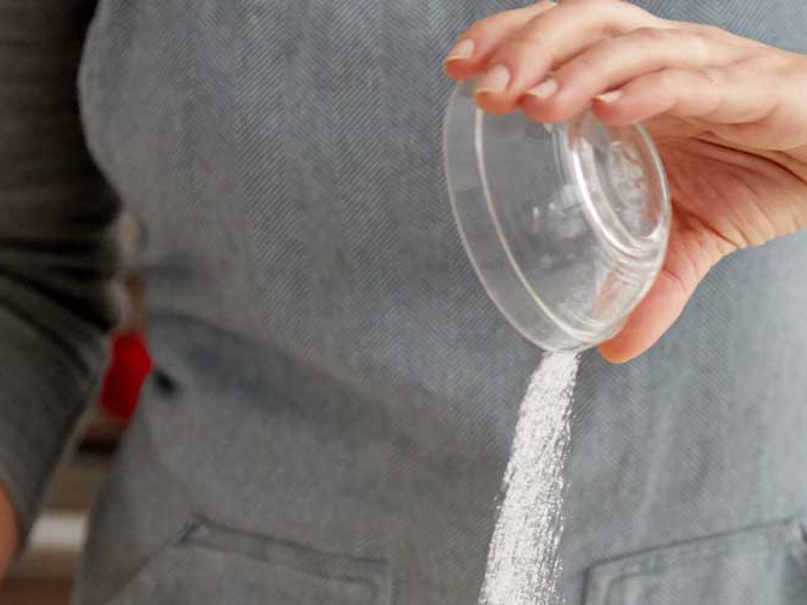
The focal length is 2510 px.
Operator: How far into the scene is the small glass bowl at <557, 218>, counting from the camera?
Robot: 733 millimeters.
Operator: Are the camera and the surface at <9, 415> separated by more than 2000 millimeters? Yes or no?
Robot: No.
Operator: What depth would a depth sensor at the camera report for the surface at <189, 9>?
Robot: 921 millimeters.
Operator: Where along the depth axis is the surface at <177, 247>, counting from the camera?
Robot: 968 millimeters.
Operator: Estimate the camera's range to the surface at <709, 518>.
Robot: 951 millimeters.
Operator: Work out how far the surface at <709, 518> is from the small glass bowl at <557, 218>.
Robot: 242 millimeters.
